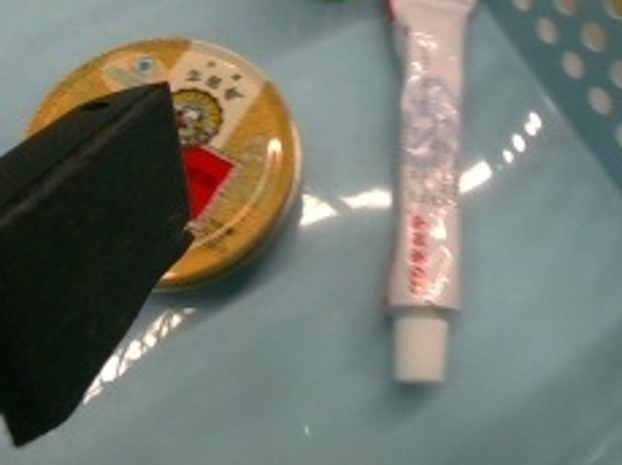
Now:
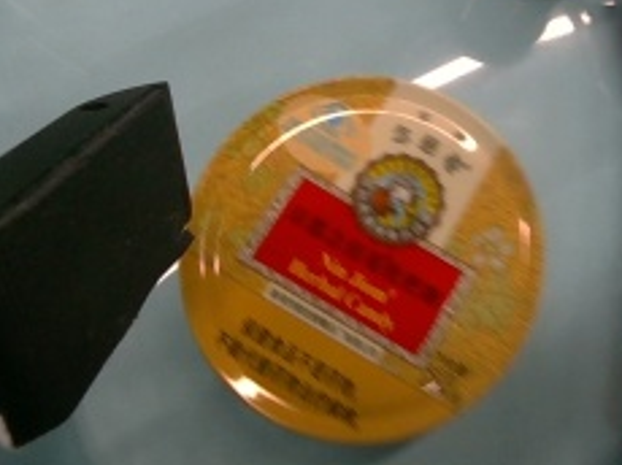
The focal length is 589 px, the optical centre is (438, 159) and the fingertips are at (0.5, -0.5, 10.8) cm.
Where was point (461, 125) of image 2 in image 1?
[238, 68]
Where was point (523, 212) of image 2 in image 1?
[281, 124]
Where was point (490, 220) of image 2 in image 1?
[256, 130]
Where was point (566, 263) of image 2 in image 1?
[338, 177]
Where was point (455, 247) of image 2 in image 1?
[229, 149]
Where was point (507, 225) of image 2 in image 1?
[268, 133]
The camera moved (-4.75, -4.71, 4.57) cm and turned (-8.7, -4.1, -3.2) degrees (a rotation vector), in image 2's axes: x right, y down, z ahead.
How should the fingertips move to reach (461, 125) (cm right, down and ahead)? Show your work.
In image 1: (238, 68)
Lens distortion: small
Corrected for the turn = (238, 68) rotated by (8.7, 4.1, 3.2) degrees = (286, -34)
Parallax in x = 286 - 461 = -175 px
Pixels from centre = 286 - 438 = -152 px
Depth = (focal length * move right - pixels from centre * move ahead) / parallax = (589 * (-4.75) - (-152) * 4.57) / (-175) = (-2797.75 - (-694.64)) / (-175) = -2103.11 / (-175) = 12.0 cm
Right of the camera = (x - centre x) * depth / focal length = (461 - 438) * 12.0 / 589 = 0.5 cm
Down from the camera = (y - centre y) * depth / focal length = (125 - 159) * 12.0 / 589 = -0.7 cm
Offset = (right, down, depth) - fingertips = (0.5, -0.7, 12.0) - (0.5, -0.5, 10.8) = (0.0, -0.2, 1.2) cm
Is that point where the fingertips would close? maybe
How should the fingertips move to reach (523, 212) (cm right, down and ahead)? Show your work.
In image 1: (281, 124)
Lens distortion: small
Corrected for the turn = (281, 124) rotated by (8.7, 4.1, 3.2) degrees = (327, 26)
Parallax in x = 327 - 523 = -196 px
Pixels from centre = 327 - 438 = -111 px
Depth = (focal length * move right - pixels from centre * move ahead) / parallax = (589 * (-4.75) - (-111) * 4.57) / (-196) = (-2797.75 - (-507.27)) / (-196) = -2290.48 / (-196) = 11.7 cm
Right of the camera = (x - centre x) * depth / focal length = (523 - 438) * 11.7 / 589 = 1.7 cm
Down from the camera = (y - centre y) * depth / focal length = (212 - 159) * 11.7 / 589 = 1.1 cm
Offset = (right, down, depth) - fingertips = (1.7, 1.1, 11.7) - (0.5, -0.5, 10.8) = (1.2, 1.6, 0.9) cm
Is that point where the fingertips would close? maybe
